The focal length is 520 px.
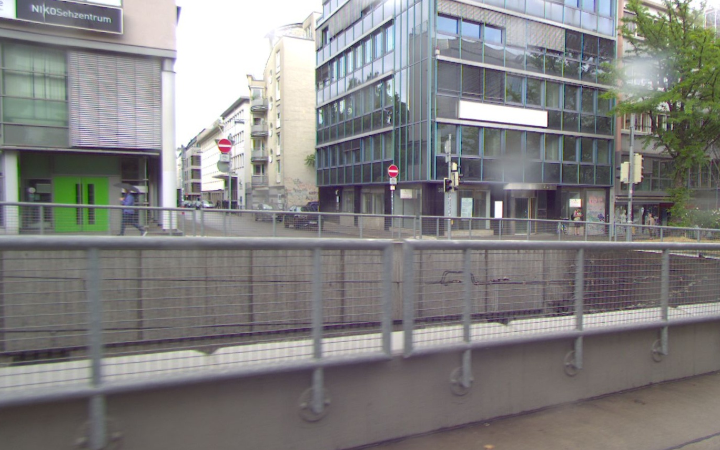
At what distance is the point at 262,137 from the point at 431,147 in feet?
124

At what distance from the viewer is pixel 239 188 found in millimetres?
75740

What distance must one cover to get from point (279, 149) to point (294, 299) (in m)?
44.5

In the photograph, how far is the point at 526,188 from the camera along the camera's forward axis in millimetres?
30000

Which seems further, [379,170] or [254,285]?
[379,170]

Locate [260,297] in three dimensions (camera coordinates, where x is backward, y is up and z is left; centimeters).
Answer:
(-1080, -142, 198)

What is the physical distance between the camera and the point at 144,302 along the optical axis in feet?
32.9

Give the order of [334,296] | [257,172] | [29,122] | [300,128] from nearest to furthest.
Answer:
[334,296]
[29,122]
[300,128]
[257,172]

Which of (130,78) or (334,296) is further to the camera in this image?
(130,78)

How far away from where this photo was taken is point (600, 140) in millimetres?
33212

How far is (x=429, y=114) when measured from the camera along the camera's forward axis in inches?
1049

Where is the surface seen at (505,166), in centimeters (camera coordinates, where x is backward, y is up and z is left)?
(-2882, 321, -830)

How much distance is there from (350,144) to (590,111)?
15.9 m

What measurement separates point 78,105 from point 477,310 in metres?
16.3

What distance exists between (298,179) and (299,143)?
352cm

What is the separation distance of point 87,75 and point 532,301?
17.7 m

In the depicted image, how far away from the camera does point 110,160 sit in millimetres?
22082

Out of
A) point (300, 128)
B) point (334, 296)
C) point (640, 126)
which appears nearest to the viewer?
point (334, 296)

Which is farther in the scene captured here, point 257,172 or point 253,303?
point 257,172

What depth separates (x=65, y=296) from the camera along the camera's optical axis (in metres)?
9.49

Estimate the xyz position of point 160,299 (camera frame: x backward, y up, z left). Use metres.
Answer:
(-10.05, -1.33, 3.65)

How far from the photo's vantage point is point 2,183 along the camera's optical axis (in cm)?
1953

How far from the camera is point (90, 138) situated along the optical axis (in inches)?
803
